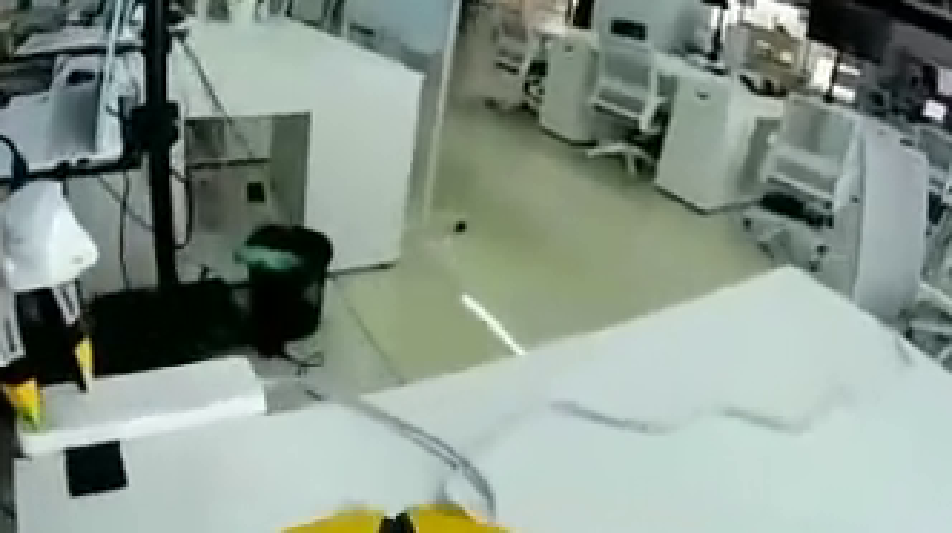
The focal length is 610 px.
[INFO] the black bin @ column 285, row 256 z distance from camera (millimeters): 1692
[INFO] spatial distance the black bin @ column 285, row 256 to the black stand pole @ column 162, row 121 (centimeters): 90.4
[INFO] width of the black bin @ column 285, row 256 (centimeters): 22.7
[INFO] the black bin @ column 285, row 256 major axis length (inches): 14.0
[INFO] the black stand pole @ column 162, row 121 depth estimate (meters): 0.816
